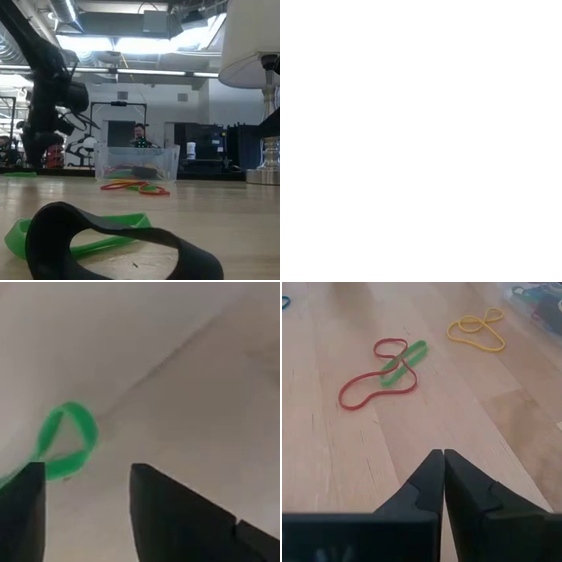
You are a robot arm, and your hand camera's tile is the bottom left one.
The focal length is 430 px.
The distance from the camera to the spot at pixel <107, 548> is 13.9 cm.
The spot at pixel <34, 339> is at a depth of 11.7 cm.
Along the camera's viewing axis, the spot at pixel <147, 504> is 9.3 cm out.
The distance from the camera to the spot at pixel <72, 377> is 12.0 cm.
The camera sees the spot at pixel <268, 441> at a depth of 12.3 cm.
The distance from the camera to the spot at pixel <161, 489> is 9.3 cm.
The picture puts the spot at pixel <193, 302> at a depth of 11.1 cm.
